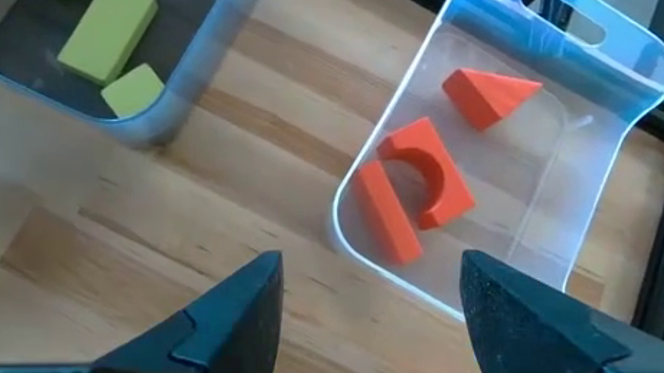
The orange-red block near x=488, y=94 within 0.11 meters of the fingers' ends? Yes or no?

No

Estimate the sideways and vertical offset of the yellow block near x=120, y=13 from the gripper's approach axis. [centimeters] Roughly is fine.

Left: 13 centimeters; up: 6 centimeters

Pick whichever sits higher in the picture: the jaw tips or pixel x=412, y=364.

The jaw tips

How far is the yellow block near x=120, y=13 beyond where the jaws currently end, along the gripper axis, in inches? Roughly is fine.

8 inches

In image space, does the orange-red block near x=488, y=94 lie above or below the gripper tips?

Above

